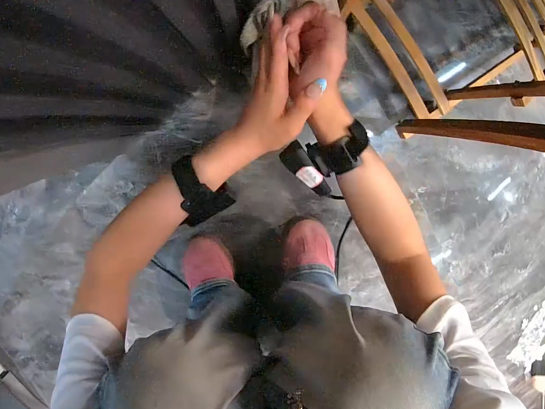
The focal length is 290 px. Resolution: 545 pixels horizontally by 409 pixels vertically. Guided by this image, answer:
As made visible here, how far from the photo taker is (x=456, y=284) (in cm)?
61.0

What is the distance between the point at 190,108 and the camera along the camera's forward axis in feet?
1.58

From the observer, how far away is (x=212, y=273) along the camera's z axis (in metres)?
0.51

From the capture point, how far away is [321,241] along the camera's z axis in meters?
0.52

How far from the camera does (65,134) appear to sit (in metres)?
0.47

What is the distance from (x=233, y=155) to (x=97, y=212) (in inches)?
15.74

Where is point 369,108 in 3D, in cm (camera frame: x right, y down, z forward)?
(18.0, -17.9, 49.5)

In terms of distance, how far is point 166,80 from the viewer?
461 millimetres

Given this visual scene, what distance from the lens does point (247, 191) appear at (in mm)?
518

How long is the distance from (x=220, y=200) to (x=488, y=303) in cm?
81.2

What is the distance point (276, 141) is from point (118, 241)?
0.625 feet

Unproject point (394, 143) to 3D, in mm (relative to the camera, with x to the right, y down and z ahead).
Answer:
(234, -117, 512)

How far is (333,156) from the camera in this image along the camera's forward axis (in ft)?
0.99

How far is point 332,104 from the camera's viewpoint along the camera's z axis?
27.4cm

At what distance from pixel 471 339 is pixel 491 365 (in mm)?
41

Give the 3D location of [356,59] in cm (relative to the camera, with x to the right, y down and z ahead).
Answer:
(15.1, -26.0, 45.7)
